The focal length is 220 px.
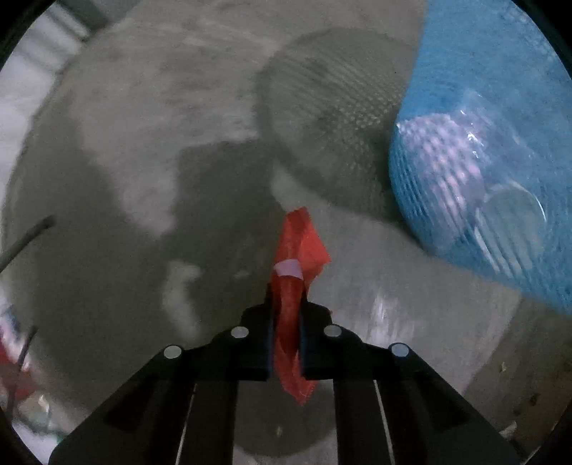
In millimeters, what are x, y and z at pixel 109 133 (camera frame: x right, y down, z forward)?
(-208, -124, 181)

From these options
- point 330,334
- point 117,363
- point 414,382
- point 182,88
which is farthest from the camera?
point 182,88

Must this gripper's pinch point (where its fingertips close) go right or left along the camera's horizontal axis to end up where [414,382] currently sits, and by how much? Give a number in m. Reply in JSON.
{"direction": "right", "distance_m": 0.037}

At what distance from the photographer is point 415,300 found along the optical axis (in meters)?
0.173

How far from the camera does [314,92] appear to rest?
204mm

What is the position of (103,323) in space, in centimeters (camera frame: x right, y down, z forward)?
(-16.9, 8.2, 14.3)

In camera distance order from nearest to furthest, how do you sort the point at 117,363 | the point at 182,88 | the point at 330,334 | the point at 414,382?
the point at 414,382 < the point at 330,334 < the point at 117,363 < the point at 182,88

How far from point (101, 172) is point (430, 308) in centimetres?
37.0

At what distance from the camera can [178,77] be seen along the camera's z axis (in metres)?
0.199

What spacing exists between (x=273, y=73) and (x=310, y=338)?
264mm

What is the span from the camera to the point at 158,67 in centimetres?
20.4

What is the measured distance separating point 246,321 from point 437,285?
0.639 ft

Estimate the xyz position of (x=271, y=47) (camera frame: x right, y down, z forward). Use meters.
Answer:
(-0.016, -0.257, 0.219)

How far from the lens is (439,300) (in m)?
0.175

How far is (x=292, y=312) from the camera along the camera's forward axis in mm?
90

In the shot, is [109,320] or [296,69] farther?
[296,69]

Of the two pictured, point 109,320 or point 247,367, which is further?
point 109,320

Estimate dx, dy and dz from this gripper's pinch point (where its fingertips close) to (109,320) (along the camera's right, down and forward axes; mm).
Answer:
(-161, 41, 16)

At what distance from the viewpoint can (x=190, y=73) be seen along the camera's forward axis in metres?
0.200

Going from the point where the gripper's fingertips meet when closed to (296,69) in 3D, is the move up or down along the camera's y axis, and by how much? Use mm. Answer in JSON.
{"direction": "up", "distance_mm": 238}

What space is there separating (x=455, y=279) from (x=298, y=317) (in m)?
0.204

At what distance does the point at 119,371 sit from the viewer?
0.135 m

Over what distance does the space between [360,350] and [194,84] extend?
0.929ft

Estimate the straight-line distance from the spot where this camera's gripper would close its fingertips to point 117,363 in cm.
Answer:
17.8

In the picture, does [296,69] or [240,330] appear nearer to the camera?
[240,330]

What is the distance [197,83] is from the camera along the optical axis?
19.7cm
